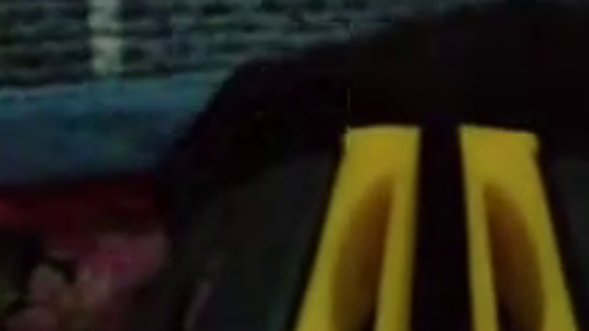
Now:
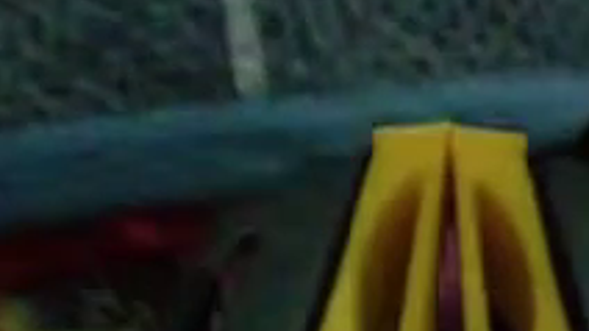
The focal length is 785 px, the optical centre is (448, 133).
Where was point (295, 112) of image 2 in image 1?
[146, 94]
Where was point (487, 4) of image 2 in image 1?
out of view
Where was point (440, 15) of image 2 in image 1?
out of view
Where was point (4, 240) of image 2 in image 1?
out of view
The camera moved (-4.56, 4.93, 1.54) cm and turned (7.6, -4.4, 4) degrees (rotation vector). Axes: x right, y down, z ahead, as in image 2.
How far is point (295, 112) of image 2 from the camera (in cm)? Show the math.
Same point in image 1: (146, 94)
Lens distortion: too large to triangulate
Estimated depth ≈ 35.6 cm
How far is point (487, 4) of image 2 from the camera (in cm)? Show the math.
Same point in image 1: out of view, so can't triangulate
Estimated depth ≈ 42.8 cm
